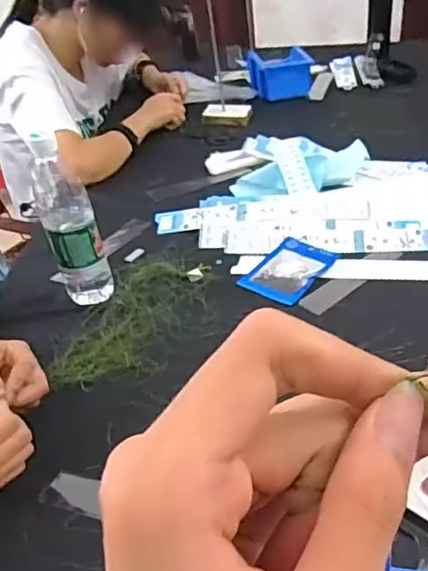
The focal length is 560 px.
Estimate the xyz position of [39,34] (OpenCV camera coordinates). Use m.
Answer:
(-0.358, -0.517, 1.388)

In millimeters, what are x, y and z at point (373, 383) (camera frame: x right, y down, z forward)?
(40, 24, 136)

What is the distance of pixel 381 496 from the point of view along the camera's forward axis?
0.394ft

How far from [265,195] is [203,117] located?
0.477m

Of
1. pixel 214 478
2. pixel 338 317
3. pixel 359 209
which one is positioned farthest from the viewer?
pixel 359 209

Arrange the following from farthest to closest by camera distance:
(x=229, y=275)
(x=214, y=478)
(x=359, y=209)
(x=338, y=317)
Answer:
(x=359, y=209) > (x=229, y=275) > (x=338, y=317) > (x=214, y=478)

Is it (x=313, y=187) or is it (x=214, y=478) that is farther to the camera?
(x=313, y=187)

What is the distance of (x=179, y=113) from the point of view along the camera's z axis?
141.1 cm

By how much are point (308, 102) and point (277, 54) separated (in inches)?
6.60

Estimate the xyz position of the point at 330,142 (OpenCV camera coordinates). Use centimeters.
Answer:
(27.5, -32.3, 136.0)

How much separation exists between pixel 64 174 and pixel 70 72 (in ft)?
2.529

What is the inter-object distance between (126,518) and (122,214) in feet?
3.520

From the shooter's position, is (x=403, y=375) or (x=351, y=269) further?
(x=351, y=269)

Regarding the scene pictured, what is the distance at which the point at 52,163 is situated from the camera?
2.547ft

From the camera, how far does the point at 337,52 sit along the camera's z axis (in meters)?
1.824

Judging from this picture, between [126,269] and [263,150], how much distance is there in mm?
455

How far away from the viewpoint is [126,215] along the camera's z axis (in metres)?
1.163

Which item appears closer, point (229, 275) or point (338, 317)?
point (338, 317)

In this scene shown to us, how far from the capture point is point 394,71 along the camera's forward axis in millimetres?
1636

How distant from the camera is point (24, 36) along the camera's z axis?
133.6 cm

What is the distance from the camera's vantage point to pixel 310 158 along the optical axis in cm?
108.0

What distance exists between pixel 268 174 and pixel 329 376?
99.8cm

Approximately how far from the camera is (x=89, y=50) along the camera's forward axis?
133.2 cm
